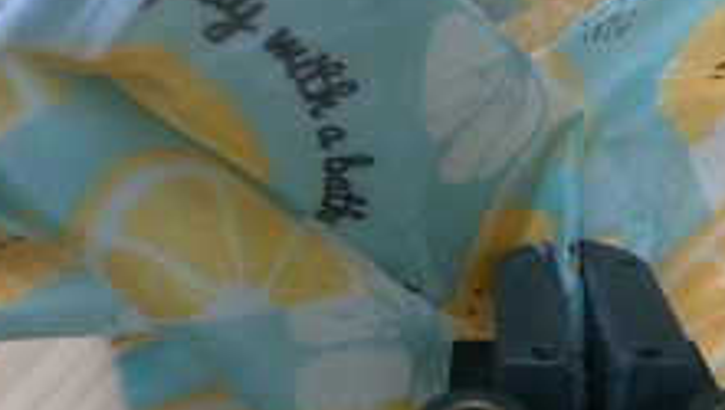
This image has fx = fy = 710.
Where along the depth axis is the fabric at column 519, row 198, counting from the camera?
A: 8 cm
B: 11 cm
B
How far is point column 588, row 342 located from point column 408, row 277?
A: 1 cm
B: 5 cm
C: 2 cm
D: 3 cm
D
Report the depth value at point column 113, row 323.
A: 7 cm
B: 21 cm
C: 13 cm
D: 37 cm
C
